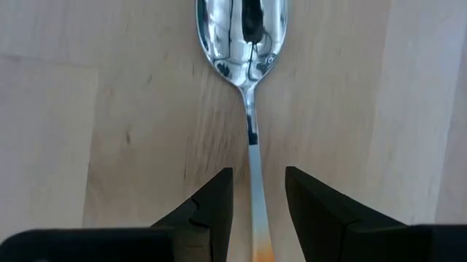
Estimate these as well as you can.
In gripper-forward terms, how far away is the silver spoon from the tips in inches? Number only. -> 1.0
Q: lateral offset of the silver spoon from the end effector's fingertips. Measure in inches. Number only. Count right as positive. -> -0.3
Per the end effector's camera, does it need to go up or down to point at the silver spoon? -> up
